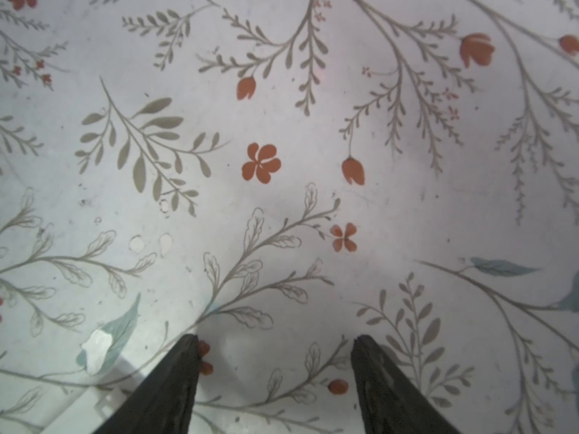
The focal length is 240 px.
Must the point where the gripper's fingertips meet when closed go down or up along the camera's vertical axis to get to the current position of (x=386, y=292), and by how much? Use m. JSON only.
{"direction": "up", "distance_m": 0.019}

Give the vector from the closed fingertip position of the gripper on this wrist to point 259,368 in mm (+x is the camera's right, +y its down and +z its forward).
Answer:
(-6, 9, 4)

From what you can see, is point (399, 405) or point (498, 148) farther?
point (498, 148)

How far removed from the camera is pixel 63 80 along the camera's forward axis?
9.9 cm

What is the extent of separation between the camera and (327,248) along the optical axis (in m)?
0.102

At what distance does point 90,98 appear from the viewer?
0.099 metres

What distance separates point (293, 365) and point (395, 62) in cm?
12.8

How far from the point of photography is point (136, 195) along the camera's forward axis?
9.9cm

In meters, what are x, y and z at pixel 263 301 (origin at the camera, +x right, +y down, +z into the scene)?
(-0.011, 0.032, 0.100)

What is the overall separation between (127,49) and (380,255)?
0.449 ft

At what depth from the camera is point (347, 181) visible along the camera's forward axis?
10.4cm

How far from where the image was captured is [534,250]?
10.7 centimetres

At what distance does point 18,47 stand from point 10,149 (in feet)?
0.140

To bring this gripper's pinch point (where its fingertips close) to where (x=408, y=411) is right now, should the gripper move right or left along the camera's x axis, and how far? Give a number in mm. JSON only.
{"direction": "right", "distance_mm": 35}

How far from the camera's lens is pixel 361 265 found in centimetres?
10.3

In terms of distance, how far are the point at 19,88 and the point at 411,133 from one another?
17.0cm

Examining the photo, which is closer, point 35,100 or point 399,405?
point 399,405

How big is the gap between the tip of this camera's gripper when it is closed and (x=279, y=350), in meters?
0.005

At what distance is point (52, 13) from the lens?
10.0cm

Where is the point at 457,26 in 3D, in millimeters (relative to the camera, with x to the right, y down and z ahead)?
(74, -79, 109)

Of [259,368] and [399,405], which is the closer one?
[399,405]

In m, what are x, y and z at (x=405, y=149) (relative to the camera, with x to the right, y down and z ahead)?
(0.049, -0.027, 0.106)

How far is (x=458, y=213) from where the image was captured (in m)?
0.106

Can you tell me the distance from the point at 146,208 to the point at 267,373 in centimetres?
8.1

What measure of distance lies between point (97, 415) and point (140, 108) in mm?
119
